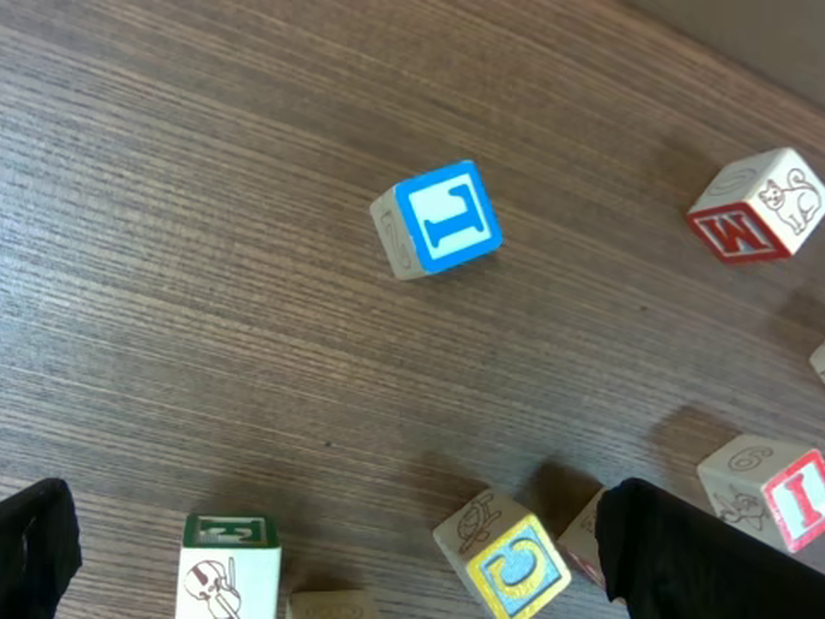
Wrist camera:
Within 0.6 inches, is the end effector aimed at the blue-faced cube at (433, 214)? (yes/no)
no
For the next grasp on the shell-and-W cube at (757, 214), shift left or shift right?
right
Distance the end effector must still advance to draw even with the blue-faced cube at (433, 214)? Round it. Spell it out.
four inches
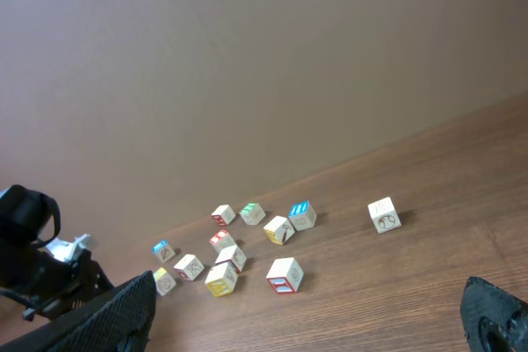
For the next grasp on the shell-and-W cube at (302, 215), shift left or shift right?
left
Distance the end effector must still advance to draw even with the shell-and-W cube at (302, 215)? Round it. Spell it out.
thirteen inches
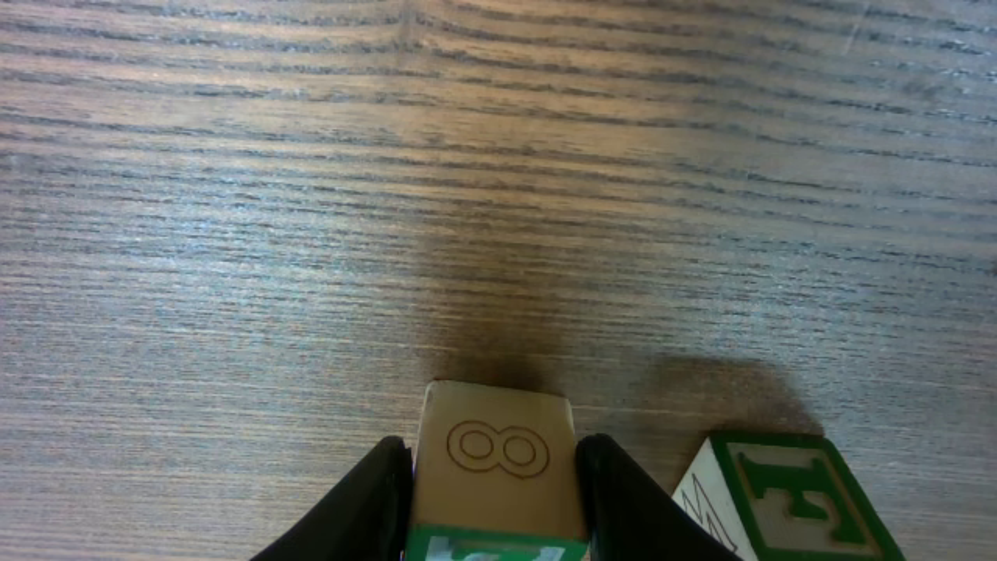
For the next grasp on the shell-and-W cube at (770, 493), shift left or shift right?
right
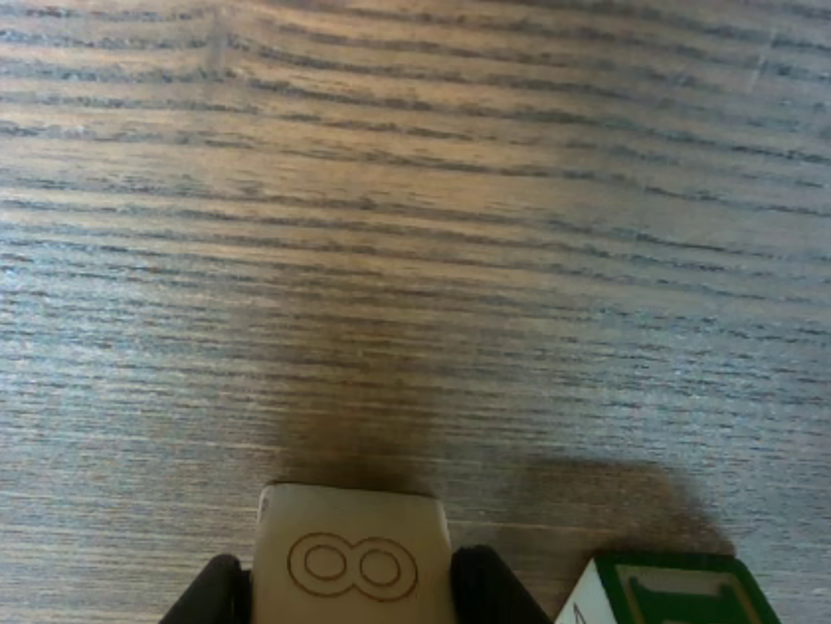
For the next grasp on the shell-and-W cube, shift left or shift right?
right
